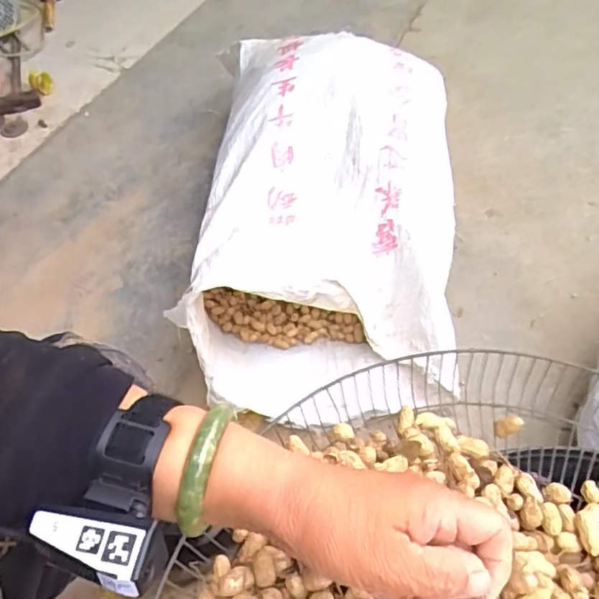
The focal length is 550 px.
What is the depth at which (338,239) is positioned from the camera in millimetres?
990

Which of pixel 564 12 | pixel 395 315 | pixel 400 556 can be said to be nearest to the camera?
pixel 400 556

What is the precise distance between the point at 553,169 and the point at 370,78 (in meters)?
0.473

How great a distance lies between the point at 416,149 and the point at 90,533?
896 mm

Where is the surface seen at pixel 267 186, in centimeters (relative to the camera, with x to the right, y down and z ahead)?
(-5.7, -20.3, 99.1)

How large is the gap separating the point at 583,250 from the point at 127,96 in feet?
3.765

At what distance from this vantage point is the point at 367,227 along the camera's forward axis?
3.192 feet

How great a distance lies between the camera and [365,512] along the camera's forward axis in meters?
0.280

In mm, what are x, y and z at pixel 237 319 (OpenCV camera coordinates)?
(-109, 36, 970)

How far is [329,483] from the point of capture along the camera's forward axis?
291mm

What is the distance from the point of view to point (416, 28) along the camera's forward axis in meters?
1.627

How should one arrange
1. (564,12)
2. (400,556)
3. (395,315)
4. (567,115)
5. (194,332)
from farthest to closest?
1. (564,12)
2. (567,115)
3. (395,315)
4. (194,332)
5. (400,556)

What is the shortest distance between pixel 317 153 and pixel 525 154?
562 mm

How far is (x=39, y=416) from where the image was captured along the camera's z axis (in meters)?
0.293

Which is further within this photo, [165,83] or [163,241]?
[165,83]

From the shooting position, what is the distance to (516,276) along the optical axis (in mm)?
1064

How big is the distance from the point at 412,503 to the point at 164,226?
97.0 cm

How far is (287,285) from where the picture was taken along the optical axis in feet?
2.610

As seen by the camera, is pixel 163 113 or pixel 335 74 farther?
pixel 163 113

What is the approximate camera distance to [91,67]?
1.478 meters

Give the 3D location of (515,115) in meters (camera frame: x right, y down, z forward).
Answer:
(0.527, -0.450, 1.347)

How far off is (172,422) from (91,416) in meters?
0.043

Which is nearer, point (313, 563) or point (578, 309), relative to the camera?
point (313, 563)
